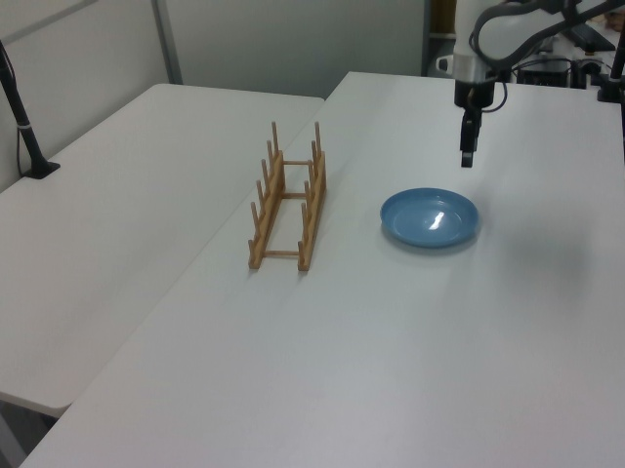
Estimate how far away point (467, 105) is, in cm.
114.8
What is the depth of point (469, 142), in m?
1.263
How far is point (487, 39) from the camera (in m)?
0.971
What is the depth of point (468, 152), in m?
1.176
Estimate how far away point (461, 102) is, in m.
1.154
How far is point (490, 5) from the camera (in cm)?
104.5
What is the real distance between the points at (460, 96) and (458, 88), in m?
0.015
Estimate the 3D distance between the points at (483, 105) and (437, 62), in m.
0.133
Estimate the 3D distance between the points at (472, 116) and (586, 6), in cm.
30.7
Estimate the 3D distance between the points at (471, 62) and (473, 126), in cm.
11.7
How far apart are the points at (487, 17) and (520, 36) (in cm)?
6.6
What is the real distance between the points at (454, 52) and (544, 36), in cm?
22.1
